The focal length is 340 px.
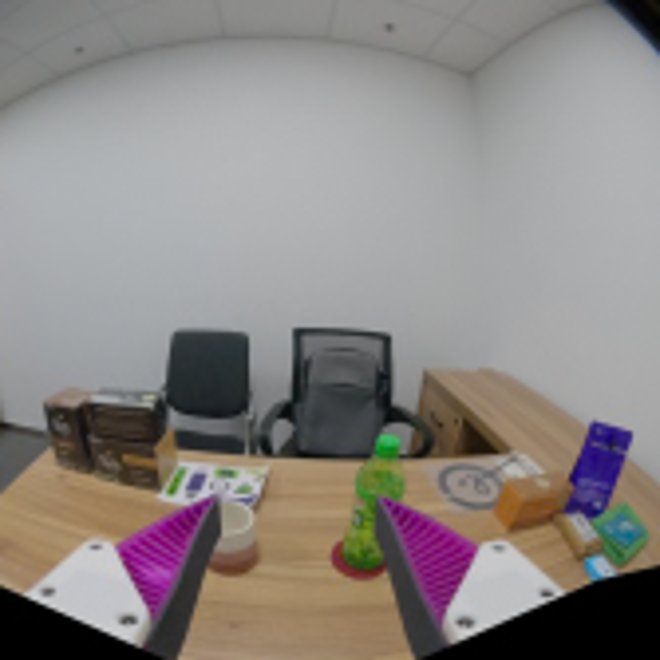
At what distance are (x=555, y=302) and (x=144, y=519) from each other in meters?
1.559

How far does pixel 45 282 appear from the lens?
1.495 metres

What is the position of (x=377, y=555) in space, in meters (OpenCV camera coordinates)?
(0.072, 0.300, 0.392)

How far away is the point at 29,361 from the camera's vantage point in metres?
1.549

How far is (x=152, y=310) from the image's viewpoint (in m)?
1.627

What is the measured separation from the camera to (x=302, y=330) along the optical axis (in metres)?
1.413

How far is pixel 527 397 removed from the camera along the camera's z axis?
1.247 m

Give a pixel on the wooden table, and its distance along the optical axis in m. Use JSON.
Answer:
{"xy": [294, 606], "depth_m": 0.324}

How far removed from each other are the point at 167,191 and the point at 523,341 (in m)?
1.890

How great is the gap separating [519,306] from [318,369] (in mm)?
1022

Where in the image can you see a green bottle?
(381, 492)

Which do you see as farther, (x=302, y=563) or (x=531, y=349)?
(x=531, y=349)

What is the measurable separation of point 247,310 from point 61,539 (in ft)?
4.699

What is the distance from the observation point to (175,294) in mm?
1631

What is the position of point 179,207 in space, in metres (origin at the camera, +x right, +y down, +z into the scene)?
(-0.738, -0.640, 1.555)

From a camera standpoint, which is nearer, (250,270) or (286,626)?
(286,626)

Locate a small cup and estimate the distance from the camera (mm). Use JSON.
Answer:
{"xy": [239, 539], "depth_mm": 360}

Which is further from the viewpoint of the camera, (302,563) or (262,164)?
(262,164)

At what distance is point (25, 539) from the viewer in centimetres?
28.7

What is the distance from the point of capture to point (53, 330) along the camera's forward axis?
155.0cm
